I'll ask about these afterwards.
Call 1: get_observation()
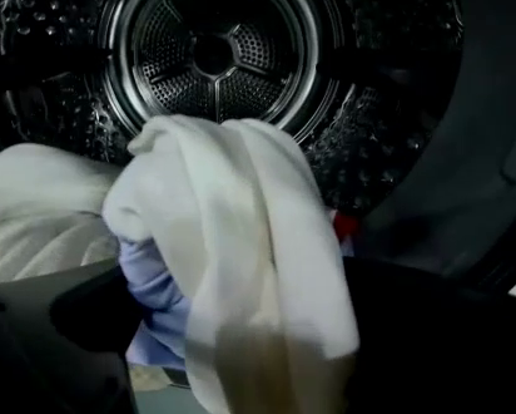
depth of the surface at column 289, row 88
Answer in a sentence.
The surface at column 289, row 88 appears at a camera distance of 37.7 centimetres.
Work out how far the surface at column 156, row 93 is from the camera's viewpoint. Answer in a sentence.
Looking through the camera, the surface at column 156, row 93 is about 37.8 centimetres away.
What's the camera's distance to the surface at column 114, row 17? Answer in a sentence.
Relative to the camera, the surface at column 114, row 17 sits at a depth of 21.5 centimetres.
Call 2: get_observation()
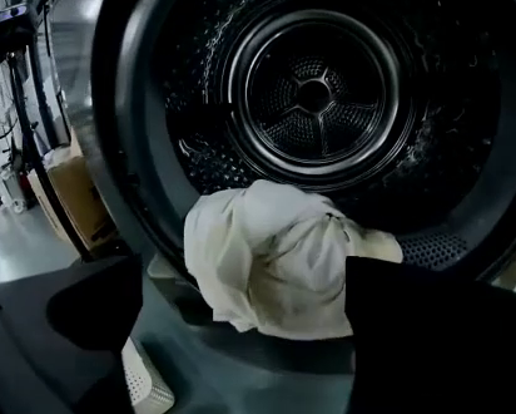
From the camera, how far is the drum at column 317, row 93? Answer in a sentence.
The drum at column 317, row 93 sits 47.3 centimetres from the camera.
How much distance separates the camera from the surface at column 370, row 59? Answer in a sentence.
The distance from the camera to the surface at column 370, row 59 is 37.8 centimetres.
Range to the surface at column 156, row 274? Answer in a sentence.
The distance between the lens and the surface at column 156, row 274 is 27.1 centimetres.
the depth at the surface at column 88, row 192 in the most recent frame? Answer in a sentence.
The distance from the camera to the surface at column 88, row 192 in the most recent frame is 74.4 centimetres.
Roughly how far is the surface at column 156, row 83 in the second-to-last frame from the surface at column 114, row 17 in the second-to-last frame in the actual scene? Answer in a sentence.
The distance of the surface at column 156, row 83 in the second-to-last frame from the surface at column 114, row 17 in the second-to-last frame is about 19.3 centimetres.
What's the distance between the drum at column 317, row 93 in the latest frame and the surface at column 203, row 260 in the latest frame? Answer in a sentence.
The straight-line distance between the drum at column 317, row 93 in the latest frame and the surface at column 203, row 260 in the latest frame is 52.6 centimetres.
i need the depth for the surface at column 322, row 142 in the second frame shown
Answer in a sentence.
Looking through the camera, the surface at column 322, row 142 in the second frame shown is about 54.4 centimetres away.
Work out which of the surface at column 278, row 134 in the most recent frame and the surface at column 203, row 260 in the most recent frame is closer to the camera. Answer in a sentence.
Of the surface at column 203, row 260 in the most recent frame and the surface at column 278, row 134 in the most recent frame, the one nearer the lens is the surface at column 203, row 260 in the most recent frame.
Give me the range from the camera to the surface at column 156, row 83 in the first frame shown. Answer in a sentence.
Relative to the camera, the surface at column 156, row 83 in the first frame shown sits at a depth of 36.2 centimetres.
